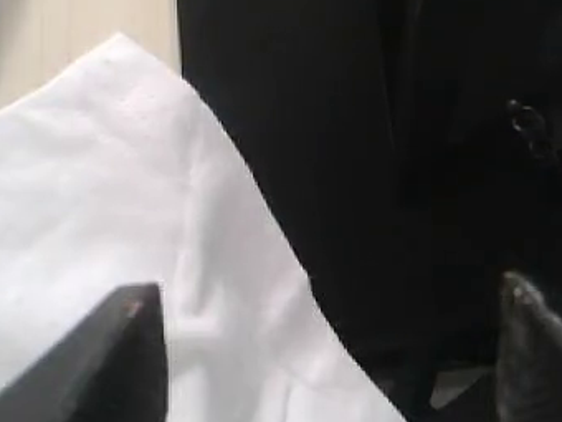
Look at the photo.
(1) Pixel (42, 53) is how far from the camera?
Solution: Roughly 234 millimetres
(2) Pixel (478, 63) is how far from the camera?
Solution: Roughly 300 millimetres
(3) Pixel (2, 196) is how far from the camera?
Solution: Roughly 227 millimetres
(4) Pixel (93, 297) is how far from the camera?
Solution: Roughly 228 millimetres
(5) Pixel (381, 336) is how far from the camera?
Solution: Roughly 403 millimetres
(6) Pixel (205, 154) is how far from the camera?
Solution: Roughly 239 millimetres
